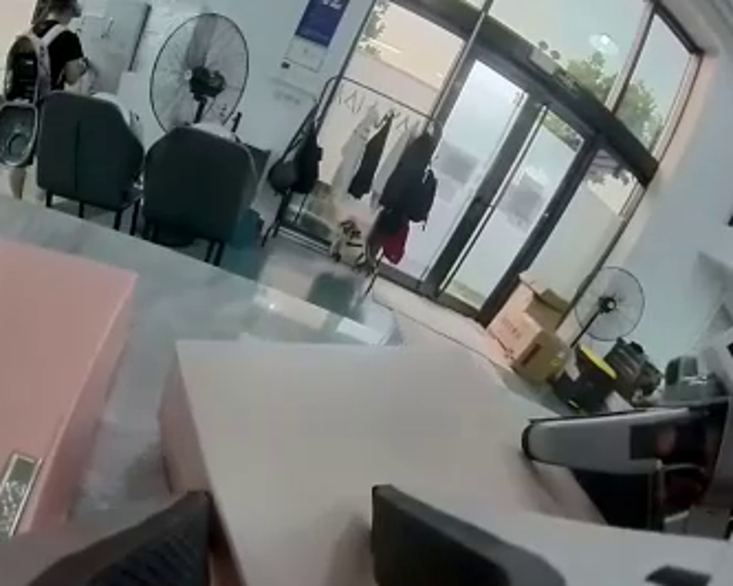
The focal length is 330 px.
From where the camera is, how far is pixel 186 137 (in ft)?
3.164

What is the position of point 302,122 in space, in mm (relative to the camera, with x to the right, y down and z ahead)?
(-475, -1418, 2593)

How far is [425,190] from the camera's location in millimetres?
2743

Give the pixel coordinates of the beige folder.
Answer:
[329, 430]

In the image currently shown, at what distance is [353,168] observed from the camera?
2726mm

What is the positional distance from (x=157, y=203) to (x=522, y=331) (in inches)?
125.92

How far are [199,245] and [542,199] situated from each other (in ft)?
10.856

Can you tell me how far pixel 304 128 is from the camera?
2572mm

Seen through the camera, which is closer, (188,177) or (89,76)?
(188,177)

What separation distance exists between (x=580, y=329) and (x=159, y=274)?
13.658 ft

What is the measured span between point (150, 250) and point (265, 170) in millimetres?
2616

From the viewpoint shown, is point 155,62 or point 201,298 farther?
point 155,62

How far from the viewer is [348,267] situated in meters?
3.181

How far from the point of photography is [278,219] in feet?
9.590

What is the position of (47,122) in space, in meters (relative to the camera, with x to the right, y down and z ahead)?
(-1.049, -0.642, 0.766)

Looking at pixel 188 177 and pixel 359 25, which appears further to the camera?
pixel 359 25

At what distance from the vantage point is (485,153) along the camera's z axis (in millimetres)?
3176

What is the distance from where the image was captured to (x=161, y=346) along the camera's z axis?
0.720 ft
